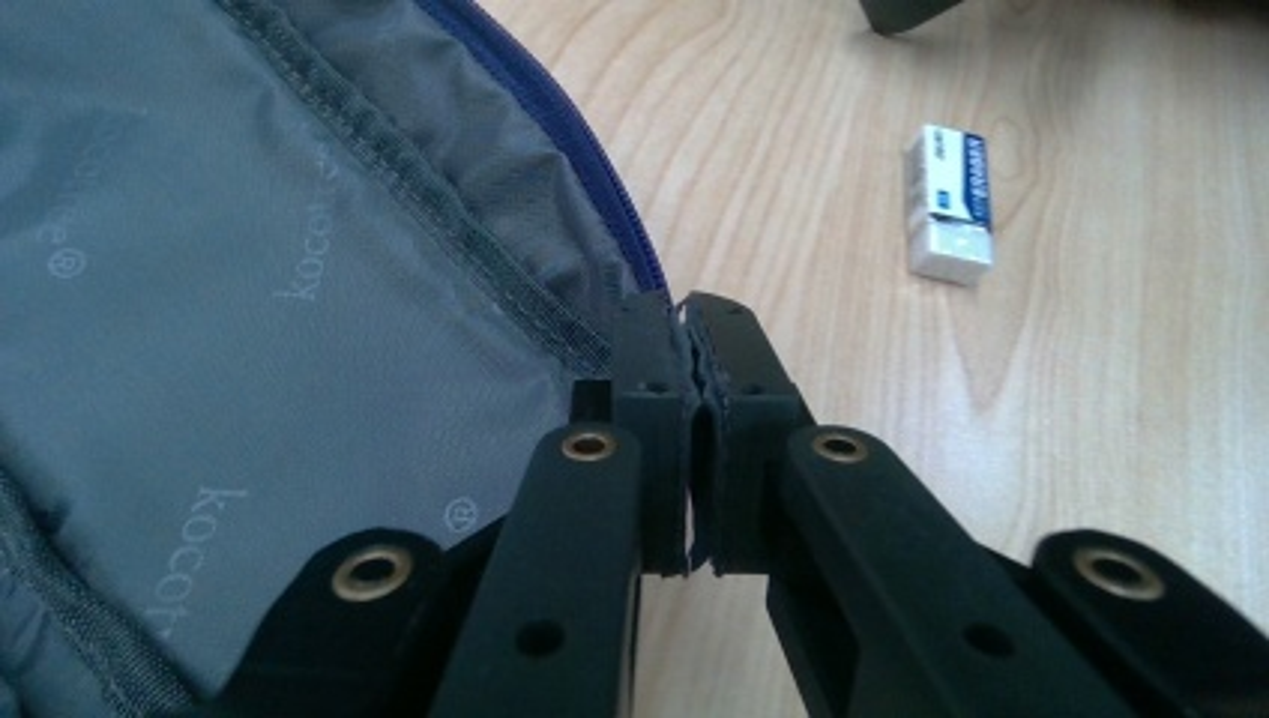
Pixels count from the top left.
1. Can I get the width of the eraser?
2.0 cm
2. How far is the eraser from where the picture was taken?
a: 16.9 cm
b: 11.9 cm
c: 24.0 cm
a
